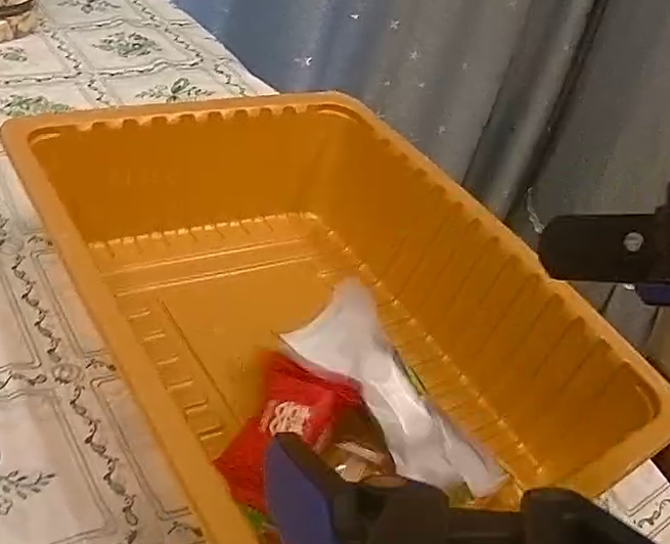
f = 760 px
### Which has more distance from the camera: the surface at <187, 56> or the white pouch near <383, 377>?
surface at <187, 56>

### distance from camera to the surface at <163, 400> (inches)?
9.1

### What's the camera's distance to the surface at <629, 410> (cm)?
31.5

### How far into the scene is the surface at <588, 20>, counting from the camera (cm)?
125.3

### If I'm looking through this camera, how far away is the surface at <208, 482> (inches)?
8.3

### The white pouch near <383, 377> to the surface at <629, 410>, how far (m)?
0.112

